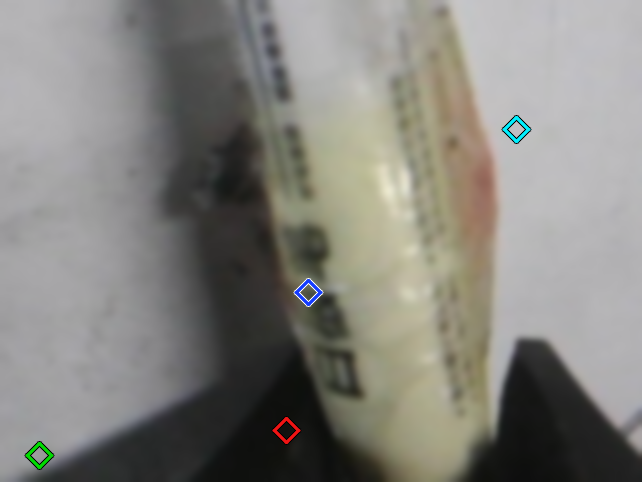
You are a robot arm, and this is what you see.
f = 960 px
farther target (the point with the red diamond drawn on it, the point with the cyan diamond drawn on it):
The point with the cyan diamond drawn on it
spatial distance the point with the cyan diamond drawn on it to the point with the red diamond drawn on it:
49 millimeters
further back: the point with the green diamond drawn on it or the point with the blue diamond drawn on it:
The point with the green diamond drawn on it
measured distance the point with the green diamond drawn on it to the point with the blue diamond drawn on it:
41 millimeters
